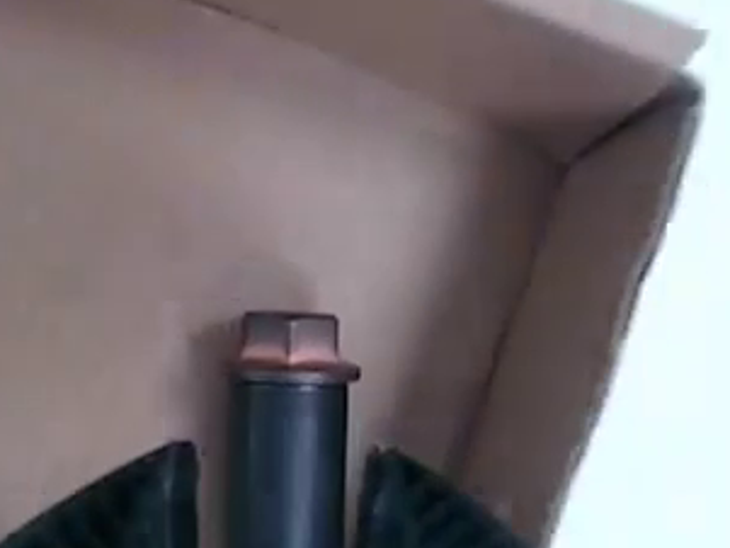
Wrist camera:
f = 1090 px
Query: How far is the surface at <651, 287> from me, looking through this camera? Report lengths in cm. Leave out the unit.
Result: 17.3
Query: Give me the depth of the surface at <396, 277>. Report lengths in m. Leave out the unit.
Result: 0.167
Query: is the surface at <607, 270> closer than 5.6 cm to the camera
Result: no
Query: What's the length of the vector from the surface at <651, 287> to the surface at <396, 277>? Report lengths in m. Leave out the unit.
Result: 0.039
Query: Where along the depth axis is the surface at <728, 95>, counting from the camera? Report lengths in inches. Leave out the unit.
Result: 6.9
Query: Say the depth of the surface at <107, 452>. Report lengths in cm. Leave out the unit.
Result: 16.3
